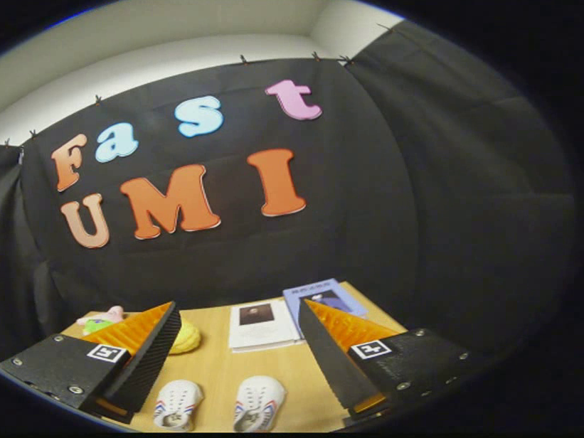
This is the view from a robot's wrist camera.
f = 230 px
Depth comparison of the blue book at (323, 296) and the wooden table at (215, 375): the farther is the blue book.
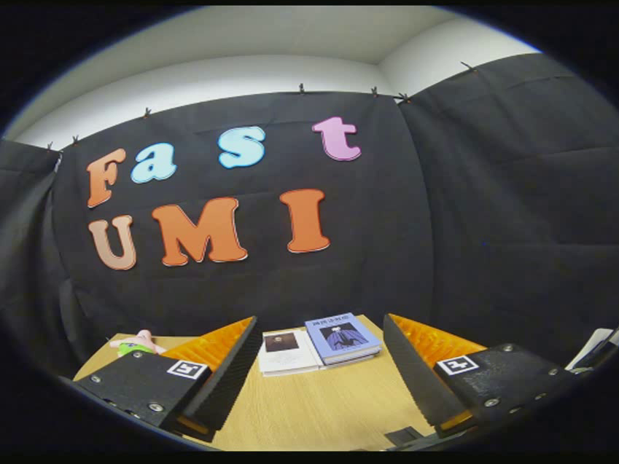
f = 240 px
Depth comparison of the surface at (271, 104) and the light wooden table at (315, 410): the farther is the surface at (271, 104).
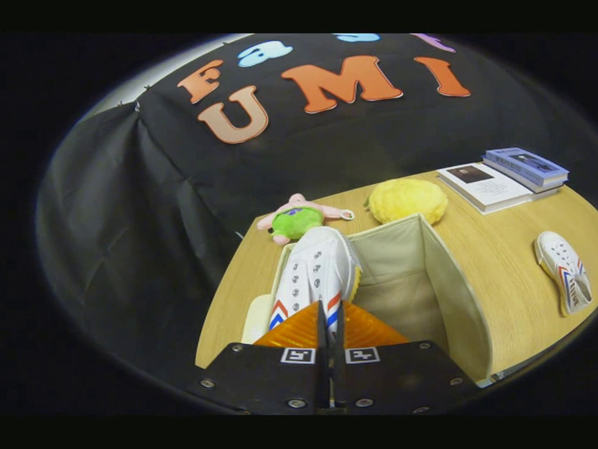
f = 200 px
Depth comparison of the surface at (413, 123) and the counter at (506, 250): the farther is the surface at (413, 123).
